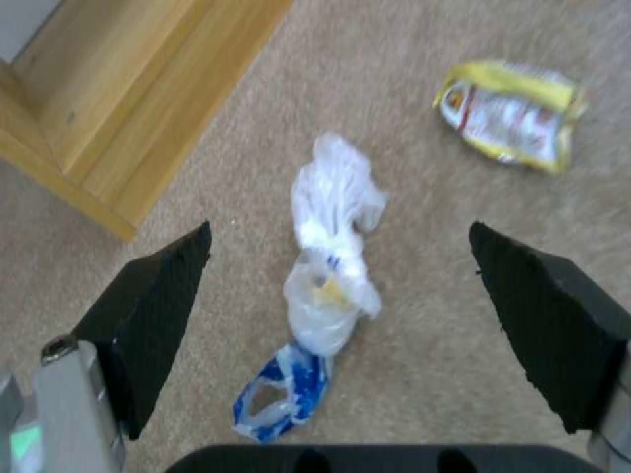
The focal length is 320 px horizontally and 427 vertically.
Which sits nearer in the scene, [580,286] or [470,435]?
[580,286]

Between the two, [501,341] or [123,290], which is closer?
[123,290]

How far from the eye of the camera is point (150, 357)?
83 millimetres

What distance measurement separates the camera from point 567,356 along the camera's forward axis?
0.08 meters

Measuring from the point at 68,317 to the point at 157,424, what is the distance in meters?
0.18

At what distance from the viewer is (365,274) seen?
0.23m

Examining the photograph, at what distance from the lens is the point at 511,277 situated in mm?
98

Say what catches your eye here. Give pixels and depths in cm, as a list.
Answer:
- crumpled white wrapper [332,262]: 22.6 cm

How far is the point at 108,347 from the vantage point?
0.229 ft

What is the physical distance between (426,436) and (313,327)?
3.59 inches

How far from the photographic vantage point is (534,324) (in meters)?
0.09

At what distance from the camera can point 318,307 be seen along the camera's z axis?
221 millimetres

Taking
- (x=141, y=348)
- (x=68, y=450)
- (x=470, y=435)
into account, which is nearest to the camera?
(x=68, y=450)

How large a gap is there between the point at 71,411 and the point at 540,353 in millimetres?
112

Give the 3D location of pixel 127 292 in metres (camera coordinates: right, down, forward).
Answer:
(-0.049, 0.011, 0.083)

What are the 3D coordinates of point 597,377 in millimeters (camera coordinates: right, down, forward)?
(63, 24, 70)

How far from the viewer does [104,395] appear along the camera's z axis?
7.1 centimetres
